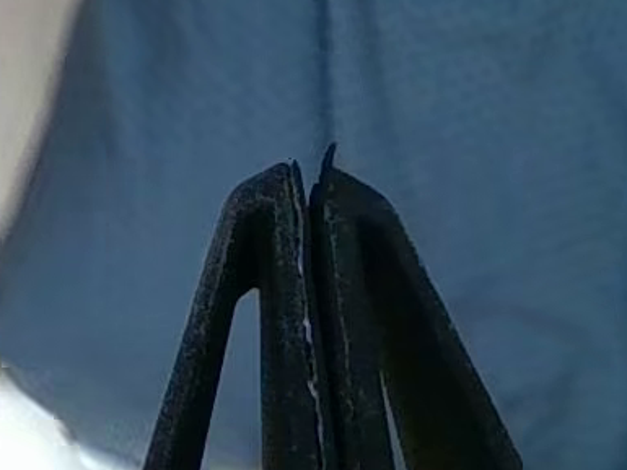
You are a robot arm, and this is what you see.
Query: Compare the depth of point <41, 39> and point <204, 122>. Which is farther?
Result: Point <41, 39>
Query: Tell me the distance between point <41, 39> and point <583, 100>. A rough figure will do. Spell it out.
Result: Seventy-one centimetres
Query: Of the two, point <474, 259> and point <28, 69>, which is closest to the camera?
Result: Point <474, 259>
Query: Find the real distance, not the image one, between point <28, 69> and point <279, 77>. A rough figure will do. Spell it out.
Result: Sixty-five centimetres
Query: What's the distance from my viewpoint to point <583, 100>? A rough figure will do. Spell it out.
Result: Forty-nine centimetres
